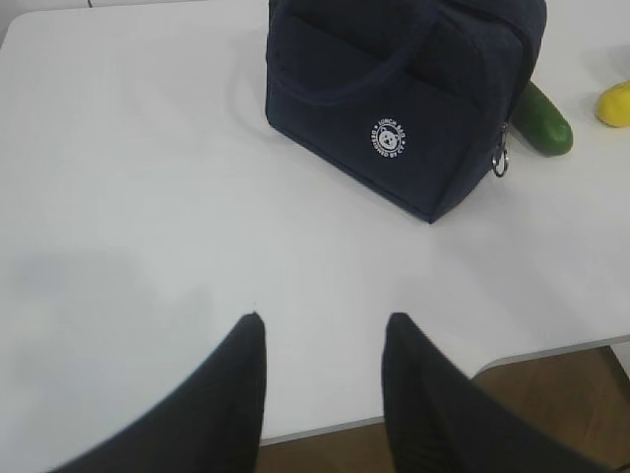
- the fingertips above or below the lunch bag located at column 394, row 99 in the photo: Below.
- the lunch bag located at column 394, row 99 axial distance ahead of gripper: 0.293 metres.
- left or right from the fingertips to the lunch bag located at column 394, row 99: Right.
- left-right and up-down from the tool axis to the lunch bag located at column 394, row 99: Right: 0.058 metres; up: 0.028 metres.
